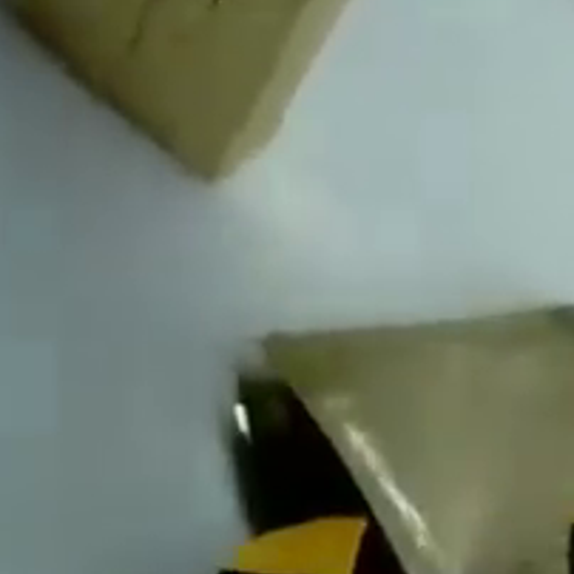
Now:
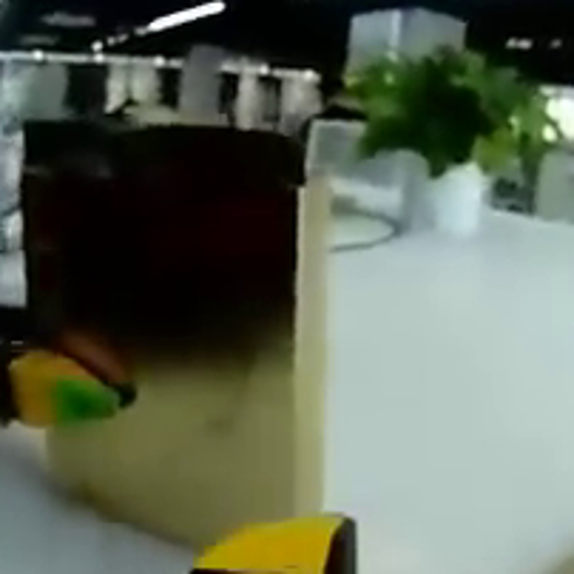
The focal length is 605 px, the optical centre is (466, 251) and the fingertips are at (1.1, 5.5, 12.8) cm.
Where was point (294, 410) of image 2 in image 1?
[296, 19]
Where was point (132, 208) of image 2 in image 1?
out of view
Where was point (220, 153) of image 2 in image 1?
out of view
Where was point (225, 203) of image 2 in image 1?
out of view
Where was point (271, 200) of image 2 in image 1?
out of view
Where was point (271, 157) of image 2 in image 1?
out of view
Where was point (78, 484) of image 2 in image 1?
[29, 5]
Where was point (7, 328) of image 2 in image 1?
out of view
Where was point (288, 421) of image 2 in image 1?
[284, 28]
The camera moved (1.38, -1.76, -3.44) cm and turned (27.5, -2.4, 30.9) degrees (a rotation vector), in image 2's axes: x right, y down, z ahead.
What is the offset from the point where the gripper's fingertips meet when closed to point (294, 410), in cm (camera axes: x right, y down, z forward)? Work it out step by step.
In image 1: (296, 19)
Lens distortion: too large to triangulate
Depth: about 19.5 cm
Right of the camera: about -5.9 cm
Down from the camera: about 5.4 cm
From the fingertips = (right, down, depth) - fingertips = (-5.9, 5.4, 19.5) - (1.1, 5.5, 12.8) = (-7.0, -0.1, 6.7) cm
Would the fingertips close on that exact spot? no
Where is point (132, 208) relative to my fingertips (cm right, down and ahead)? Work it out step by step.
In image 1: out of view, so can't triangulate
Depth: about 18.4 cm
Right of the camera: about -11.5 cm
Down from the camera: about -1.5 cm
From the fingertips = (right, down, depth) - fingertips = (-11.5, -1.5, 18.4) - (1.1, 5.5, 12.8) = (-12.6, -7.0, 5.6) cm
Would the fingertips close on that exact spot? no
